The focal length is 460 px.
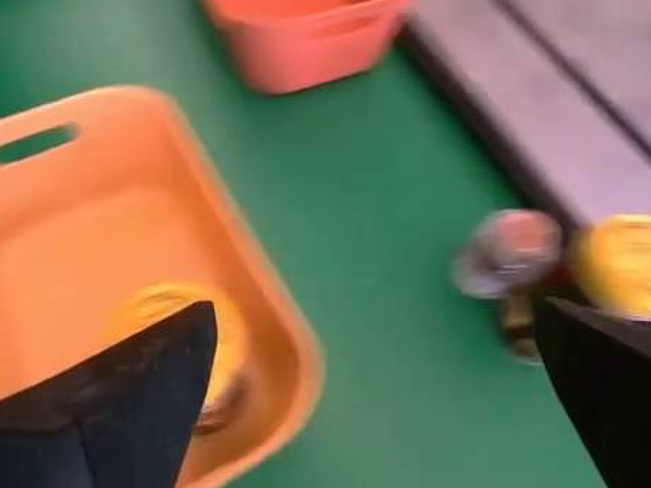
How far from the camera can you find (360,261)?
0.311 metres

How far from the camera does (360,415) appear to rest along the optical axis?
26.7cm

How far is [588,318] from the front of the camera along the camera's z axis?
0.090 meters

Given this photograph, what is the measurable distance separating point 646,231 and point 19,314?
336 mm

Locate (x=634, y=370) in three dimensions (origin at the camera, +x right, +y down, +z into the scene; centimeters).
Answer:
(5.1, 2.1, 7.5)

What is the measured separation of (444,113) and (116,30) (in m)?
0.279

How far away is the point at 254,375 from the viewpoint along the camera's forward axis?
0.260 metres

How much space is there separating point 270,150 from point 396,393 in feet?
0.626

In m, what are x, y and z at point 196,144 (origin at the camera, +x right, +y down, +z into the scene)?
(-0.095, -0.073, 0.339)

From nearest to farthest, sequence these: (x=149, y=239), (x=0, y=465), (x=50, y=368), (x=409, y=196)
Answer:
(x=0, y=465), (x=50, y=368), (x=149, y=239), (x=409, y=196)

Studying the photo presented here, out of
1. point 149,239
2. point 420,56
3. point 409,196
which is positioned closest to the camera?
point 149,239

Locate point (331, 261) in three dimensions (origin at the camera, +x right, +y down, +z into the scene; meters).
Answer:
(0.004, 0.012, 0.309)

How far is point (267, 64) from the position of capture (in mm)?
331

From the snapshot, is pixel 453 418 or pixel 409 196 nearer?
pixel 453 418

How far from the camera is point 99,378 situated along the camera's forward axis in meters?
0.067

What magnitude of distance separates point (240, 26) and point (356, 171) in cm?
12.5

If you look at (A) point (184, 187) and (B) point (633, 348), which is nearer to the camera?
(B) point (633, 348)

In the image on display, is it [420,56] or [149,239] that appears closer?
[149,239]

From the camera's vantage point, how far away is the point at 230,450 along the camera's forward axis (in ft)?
0.786

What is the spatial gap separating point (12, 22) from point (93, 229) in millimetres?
217

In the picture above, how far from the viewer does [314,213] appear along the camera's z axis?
32.4cm

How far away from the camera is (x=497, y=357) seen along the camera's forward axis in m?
0.292

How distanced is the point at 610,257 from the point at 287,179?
0.681 ft
